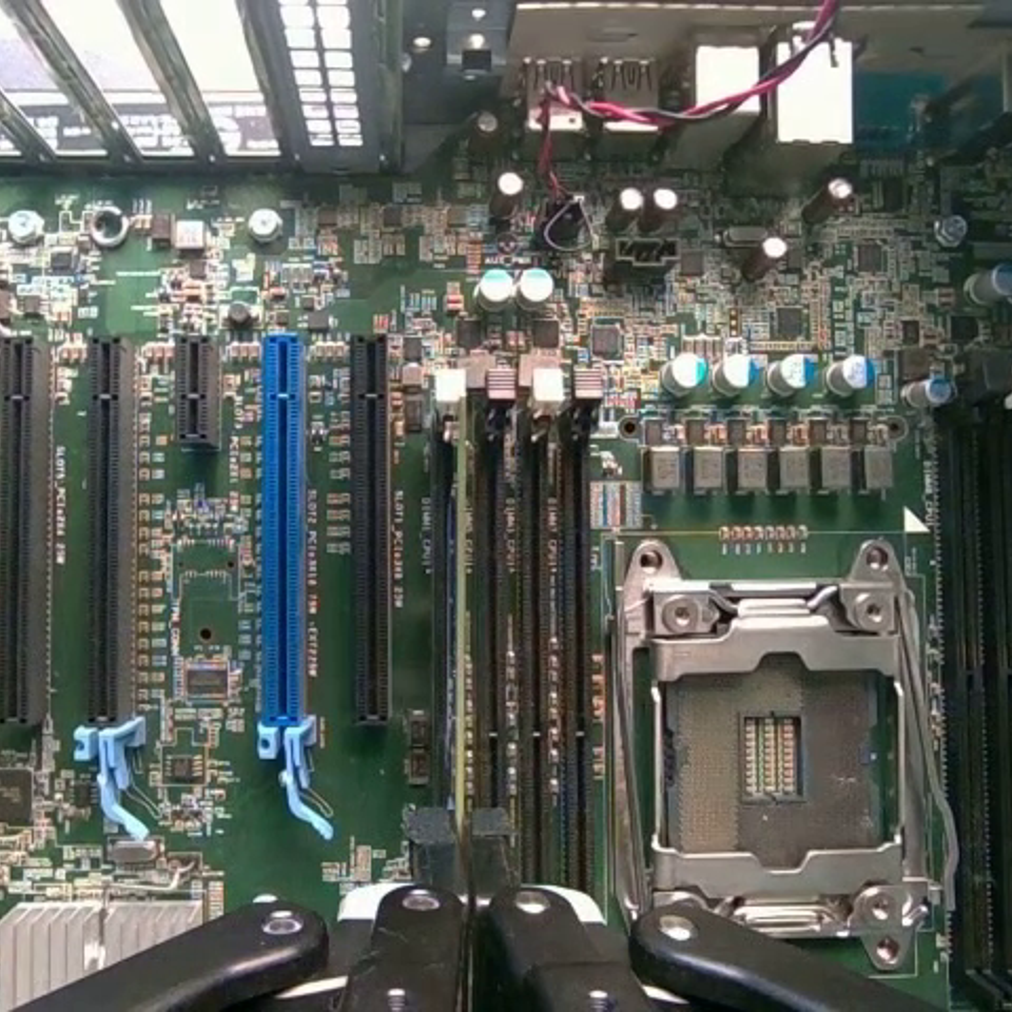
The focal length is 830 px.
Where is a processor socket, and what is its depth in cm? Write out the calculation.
Location: (772, 741)
Opposite edges: (612, 753), (924, 756)
Size in the image = √((924 - 612)² + (756 - 753)²) = 312 px
Physical size ≈ 7.7 cm
Depth = focal length · physical size / size in the image = 830 · 7.7 / 312 = 20.5 cm
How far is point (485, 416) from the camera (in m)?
0.197
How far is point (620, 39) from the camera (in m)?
0.182
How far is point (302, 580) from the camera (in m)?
0.199
